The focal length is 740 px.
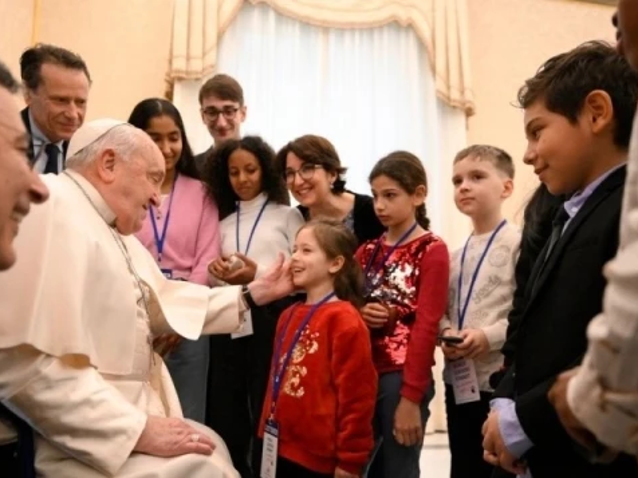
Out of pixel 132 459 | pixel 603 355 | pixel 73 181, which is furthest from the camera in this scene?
pixel 73 181

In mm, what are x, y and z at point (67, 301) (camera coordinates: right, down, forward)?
(-647, 162, 1898)

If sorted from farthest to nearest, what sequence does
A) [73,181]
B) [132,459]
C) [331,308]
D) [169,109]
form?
[169,109] → [331,308] → [73,181] → [132,459]

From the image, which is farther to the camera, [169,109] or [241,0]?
[241,0]

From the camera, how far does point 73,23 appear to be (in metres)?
5.86

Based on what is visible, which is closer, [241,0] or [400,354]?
[400,354]

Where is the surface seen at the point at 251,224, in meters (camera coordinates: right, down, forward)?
(-0.30, -0.07, 3.28)

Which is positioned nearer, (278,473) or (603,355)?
(603,355)

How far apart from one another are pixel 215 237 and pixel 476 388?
1.28m

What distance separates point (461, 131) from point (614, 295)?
5831mm

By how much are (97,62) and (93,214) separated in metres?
4.06

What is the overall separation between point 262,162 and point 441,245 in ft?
3.05

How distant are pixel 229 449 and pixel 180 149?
1.33 metres

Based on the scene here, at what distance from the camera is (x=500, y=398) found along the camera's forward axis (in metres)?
1.79

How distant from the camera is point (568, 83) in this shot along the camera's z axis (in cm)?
166

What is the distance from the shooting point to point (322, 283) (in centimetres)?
284

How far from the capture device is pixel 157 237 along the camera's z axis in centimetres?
316

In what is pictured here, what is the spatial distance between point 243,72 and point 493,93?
2302 mm

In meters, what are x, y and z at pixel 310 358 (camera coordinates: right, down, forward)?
(-0.03, 0.42, 2.61)

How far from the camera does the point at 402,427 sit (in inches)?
107

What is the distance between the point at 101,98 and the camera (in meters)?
5.84

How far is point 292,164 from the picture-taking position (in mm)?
3266

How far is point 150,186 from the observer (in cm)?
228
